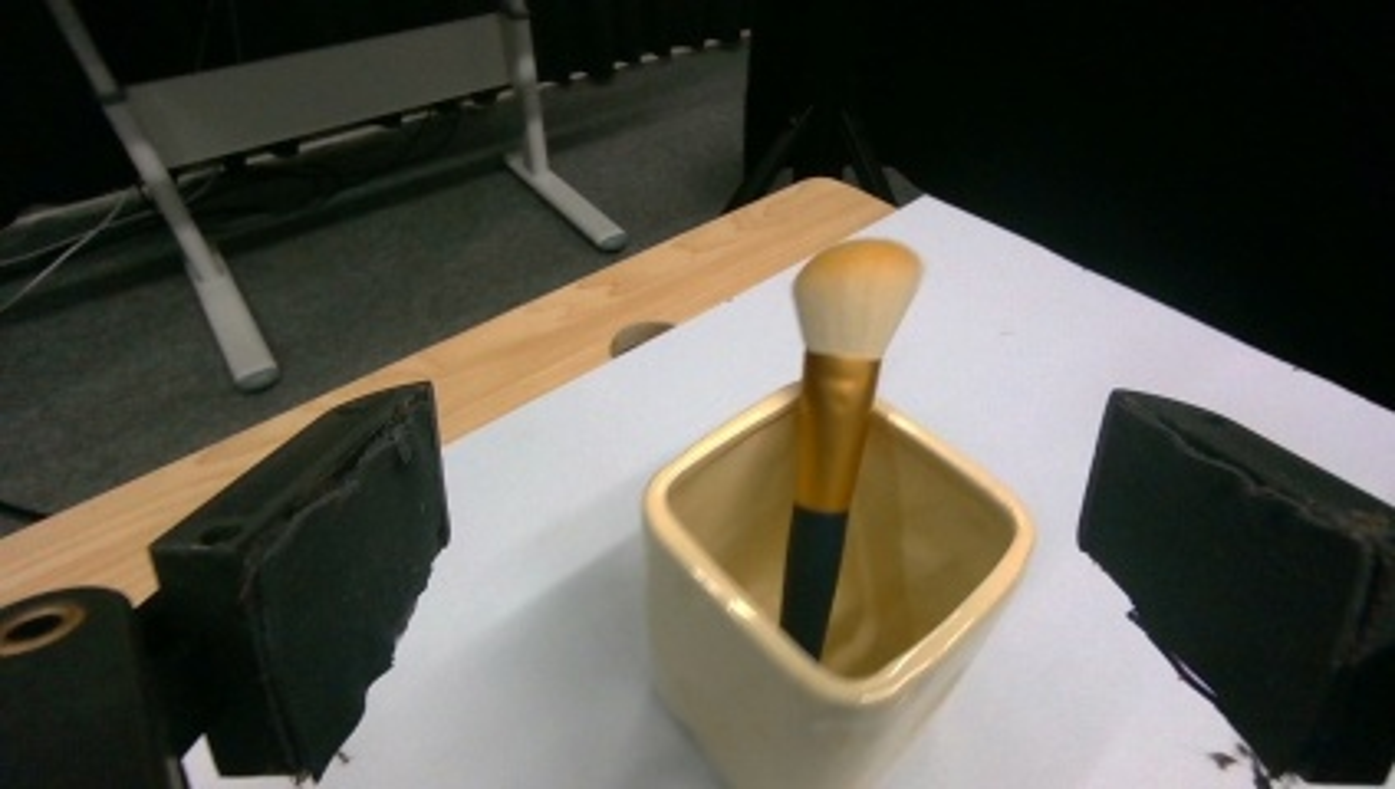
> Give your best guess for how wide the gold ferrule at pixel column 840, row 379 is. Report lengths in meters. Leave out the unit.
0.020
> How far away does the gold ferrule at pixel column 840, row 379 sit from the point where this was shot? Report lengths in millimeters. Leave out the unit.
200
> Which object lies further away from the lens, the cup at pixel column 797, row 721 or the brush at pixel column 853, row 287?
brush
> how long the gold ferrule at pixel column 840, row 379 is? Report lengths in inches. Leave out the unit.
1.7
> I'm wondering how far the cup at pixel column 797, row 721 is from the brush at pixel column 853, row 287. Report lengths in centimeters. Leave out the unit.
10.9
